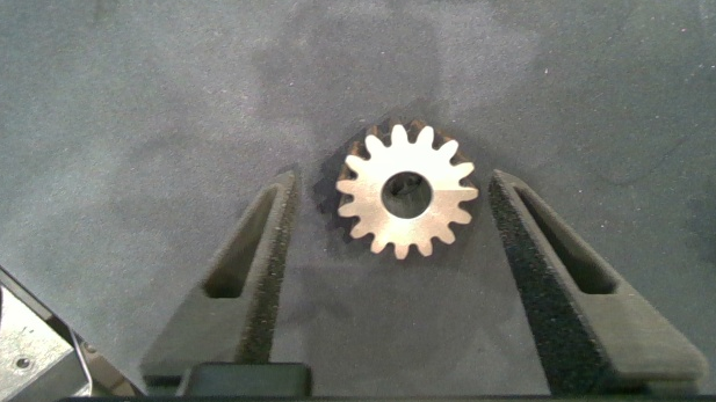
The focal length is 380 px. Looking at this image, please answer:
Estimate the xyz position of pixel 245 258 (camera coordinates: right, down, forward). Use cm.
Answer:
(-2.7, 1.4, 9.1)

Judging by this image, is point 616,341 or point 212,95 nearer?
point 616,341

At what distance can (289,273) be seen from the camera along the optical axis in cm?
14.9

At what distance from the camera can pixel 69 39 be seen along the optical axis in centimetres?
12.4

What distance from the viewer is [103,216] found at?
144 mm

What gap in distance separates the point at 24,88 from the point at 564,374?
0.182 meters

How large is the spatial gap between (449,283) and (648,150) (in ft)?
0.274

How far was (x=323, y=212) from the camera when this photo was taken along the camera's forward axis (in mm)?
141

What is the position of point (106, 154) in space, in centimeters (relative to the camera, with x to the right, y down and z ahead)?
(-9.2, -1.7, 13.6)

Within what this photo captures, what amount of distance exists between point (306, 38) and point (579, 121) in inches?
3.74

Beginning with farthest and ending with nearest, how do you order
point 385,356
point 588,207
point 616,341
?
point 385,356
point 588,207
point 616,341

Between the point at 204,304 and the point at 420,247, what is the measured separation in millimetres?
66

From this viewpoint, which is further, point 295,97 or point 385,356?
point 385,356

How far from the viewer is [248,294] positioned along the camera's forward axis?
7.6 cm

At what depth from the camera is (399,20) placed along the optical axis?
0.388 feet

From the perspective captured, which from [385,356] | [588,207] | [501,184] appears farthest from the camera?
[385,356]

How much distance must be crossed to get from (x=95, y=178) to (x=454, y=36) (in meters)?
0.137

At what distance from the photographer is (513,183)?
0.370ft

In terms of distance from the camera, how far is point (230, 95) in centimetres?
12.8

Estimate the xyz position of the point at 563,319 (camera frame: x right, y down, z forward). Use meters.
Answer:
(0.042, 0.024, 0.077)

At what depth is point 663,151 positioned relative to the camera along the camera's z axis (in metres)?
0.129

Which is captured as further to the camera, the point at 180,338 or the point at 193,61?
the point at 193,61

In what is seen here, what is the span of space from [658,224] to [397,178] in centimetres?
10.0
